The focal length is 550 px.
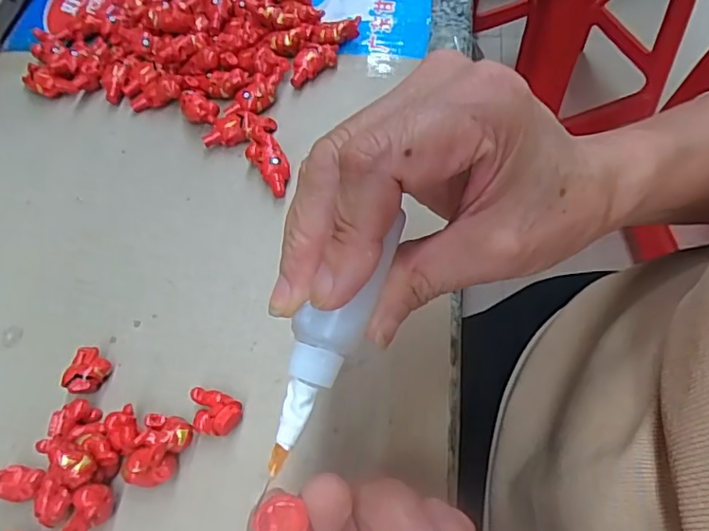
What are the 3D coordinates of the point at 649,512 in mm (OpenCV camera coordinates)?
(119, 99, 223)

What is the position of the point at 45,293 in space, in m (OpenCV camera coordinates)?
(-0.159, 0.014, 0.286)

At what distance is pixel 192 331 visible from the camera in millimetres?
272

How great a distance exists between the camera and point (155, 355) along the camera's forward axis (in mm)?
266

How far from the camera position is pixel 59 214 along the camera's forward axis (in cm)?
31.0

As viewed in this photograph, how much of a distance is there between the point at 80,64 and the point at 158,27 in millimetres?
56

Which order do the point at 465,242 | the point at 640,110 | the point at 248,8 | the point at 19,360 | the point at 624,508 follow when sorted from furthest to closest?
the point at 640,110
the point at 248,8
the point at 19,360
the point at 624,508
the point at 465,242

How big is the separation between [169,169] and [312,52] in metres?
0.113

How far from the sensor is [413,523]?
0.568ft

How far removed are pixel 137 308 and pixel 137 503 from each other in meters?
0.092

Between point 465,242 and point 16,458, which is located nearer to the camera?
point 465,242

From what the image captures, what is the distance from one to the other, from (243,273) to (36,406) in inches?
4.46

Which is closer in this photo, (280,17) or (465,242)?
(465,242)

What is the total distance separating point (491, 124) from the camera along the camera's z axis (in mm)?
154

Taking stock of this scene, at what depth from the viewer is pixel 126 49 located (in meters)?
0.362

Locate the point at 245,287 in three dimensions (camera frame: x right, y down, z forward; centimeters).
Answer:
(-5.6, 1.1, 28.2)

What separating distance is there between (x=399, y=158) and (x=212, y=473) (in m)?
0.168

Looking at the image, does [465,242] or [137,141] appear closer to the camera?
[465,242]

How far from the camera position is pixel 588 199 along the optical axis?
18.4 centimetres

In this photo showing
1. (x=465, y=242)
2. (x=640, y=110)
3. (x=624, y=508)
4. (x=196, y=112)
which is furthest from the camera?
(x=640, y=110)

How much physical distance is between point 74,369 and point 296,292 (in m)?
0.138

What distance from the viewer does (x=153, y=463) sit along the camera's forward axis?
0.739 feet

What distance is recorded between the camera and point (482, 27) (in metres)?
1.302
